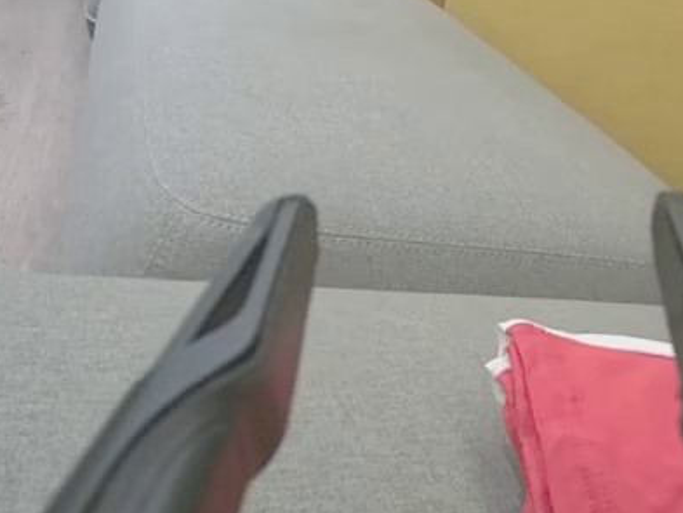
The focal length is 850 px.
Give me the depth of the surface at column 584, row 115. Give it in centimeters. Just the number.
109.4
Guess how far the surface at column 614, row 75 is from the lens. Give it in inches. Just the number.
41.0
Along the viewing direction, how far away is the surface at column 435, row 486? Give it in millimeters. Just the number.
307
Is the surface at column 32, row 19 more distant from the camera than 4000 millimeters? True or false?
false
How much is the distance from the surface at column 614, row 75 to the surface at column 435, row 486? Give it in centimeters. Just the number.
85.7
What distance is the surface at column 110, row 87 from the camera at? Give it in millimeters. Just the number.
838
